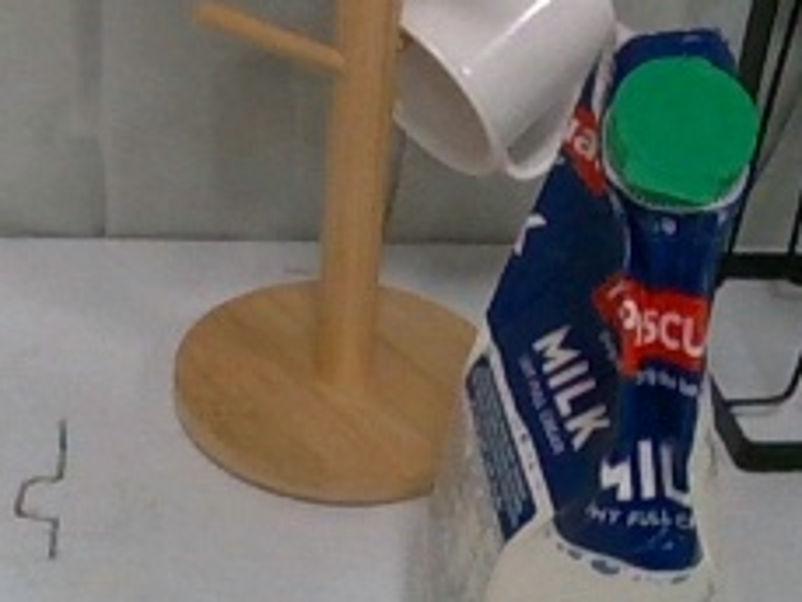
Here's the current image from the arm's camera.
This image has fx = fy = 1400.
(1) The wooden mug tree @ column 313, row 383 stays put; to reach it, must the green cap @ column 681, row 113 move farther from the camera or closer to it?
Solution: farther
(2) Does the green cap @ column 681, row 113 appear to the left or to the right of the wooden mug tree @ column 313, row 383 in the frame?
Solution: right
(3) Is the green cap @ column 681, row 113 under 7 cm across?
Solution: yep
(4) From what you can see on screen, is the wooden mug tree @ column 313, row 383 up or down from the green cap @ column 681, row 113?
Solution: down
